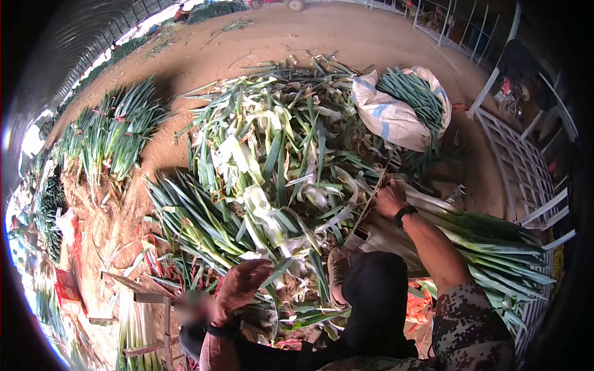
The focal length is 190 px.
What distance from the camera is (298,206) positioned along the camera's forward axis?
0.83m

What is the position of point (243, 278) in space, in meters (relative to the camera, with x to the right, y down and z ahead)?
(-0.098, 0.183, 0.326)

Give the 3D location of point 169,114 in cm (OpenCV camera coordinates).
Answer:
(-107.7, -60.5, 130.0)

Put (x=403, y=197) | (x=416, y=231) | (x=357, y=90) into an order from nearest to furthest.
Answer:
(x=416, y=231)
(x=403, y=197)
(x=357, y=90)

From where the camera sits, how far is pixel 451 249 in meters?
0.24

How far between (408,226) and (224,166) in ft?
2.54

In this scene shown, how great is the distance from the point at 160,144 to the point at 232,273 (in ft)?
4.26

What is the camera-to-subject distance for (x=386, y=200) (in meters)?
0.47

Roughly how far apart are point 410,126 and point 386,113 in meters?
0.15

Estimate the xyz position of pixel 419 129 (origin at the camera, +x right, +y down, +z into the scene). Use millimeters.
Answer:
(658, -291, 807)

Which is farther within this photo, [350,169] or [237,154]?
[350,169]

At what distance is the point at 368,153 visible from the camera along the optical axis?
96.5cm

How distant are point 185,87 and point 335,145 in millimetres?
1636

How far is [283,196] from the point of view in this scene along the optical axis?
770 mm

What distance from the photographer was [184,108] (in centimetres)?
128.9

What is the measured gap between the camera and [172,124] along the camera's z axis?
1.25 m

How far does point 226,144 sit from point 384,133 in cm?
82.7

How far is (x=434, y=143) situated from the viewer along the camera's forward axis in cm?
85.6

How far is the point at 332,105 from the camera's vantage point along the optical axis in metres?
1.08

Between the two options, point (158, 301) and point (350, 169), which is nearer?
point (158, 301)

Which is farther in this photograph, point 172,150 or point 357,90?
point 172,150

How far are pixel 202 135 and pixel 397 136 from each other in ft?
3.74

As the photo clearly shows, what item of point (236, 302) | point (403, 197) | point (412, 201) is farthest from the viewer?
point (412, 201)
